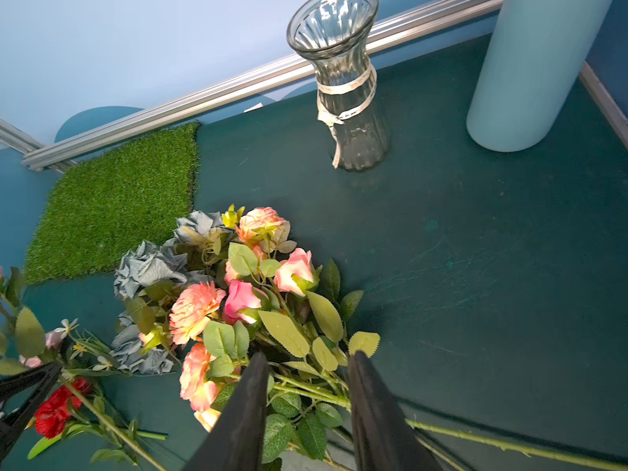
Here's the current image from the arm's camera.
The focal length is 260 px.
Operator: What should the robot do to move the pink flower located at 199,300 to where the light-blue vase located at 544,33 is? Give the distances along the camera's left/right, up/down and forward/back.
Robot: Right: 13.7 inches / up: 9.8 inches / back: 3.4 inches
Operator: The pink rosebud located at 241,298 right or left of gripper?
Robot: Left
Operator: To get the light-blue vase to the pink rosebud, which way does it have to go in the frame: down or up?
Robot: Down
